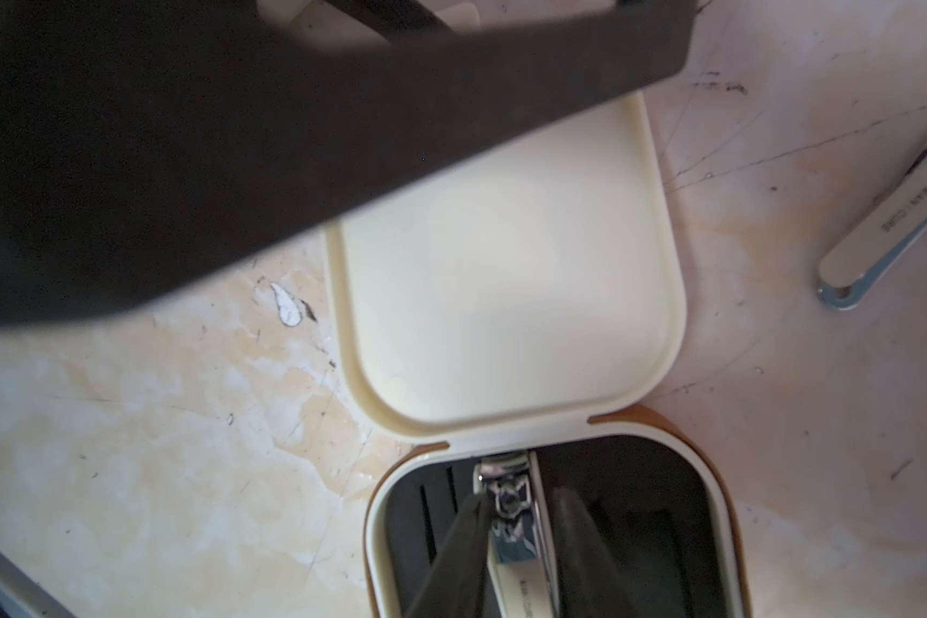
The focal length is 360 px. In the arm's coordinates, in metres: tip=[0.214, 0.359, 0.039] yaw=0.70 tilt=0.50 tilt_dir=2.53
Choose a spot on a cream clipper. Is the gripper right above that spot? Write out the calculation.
Cream clipper: pixel (518, 559)
Going straight down, the gripper lands at: (517, 521)
Offset right in the image ≈ 0.000 m
Offset up in the image ≈ -0.009 m
Image right, in the arm's axes = (cos(yaw), sin(yaw)) = (cos(0.70), sin(0.70)) = (0.765, 0.644)
Image up, in the arm's axes = (-sin(yaw), cos(yaw)) = (-0.644, 0.765)
Move = offset right × image right + offset up × image up = 0.000 × (0.765, 0.644) + (-0.009) × (-0.644, 0.765) = (0.006, -0.007) m
Goal = tip + move = (0.214, 0.359) + (0.006, -0.007) = (0.220, 0.352) m
Distance to move = √(0.006² + (-0.007)²) = 0.009 m
Lined up (within 0.02 m)? 0.009 < 0.02, so yes
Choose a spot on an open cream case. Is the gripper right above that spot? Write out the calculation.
Open cream case: pixel (502, 268)
Going straight down, the gripper lands at: (517, 521)
Offset right in the image ≈ -0.008 m
Offset up in the image ≈ 0.066 m
Image right, in the arm's axes = (cos(yaw), sin(yaw)) = (cos(0.70), sin(0.70)) = (0.765, 0.644)
Image up, in the arm's axes = (-sin(yaw), cos(yaw)) = (-0.644, 0.765)
Move = offset right × image right + offset up × image up = -0.008 × (0.765, 0.644) + 0.066 × (-0.644, 0.765) = (-0.049, 0.045) m
Goal = tip + move = (0.214, 0.359) + (-0.049, 0.045) = (0.165, 0.404) m
Distance to move = √((-0.049)² + 0.045²) = 0.067 m
Lined up (within 0.02 m)? 0.067 ≥ 0.02, so no
